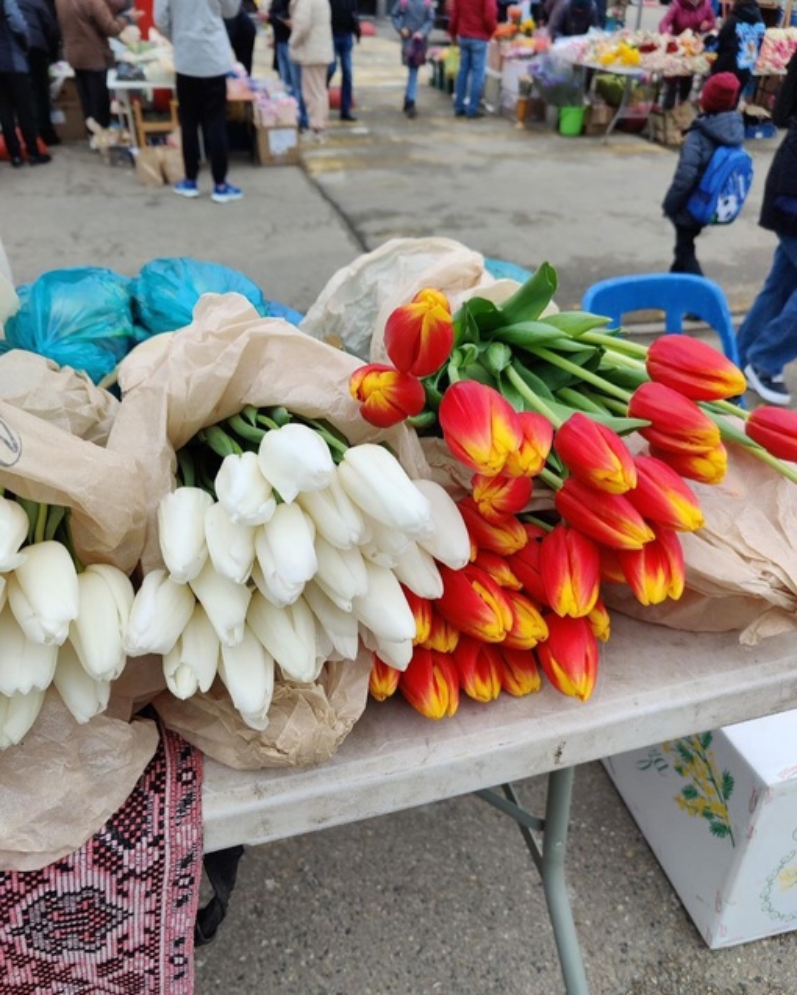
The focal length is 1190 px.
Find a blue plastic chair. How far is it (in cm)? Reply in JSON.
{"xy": [668, 302], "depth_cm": 337.3}
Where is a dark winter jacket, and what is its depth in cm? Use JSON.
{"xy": [699, 160], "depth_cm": 473.0}
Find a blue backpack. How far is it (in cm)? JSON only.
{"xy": [722, 186], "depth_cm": 471.0}
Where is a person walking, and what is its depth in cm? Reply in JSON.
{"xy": [697, 161], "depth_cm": 473.7}
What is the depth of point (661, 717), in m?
2.292
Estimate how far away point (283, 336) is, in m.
2.243
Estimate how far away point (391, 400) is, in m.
2.154
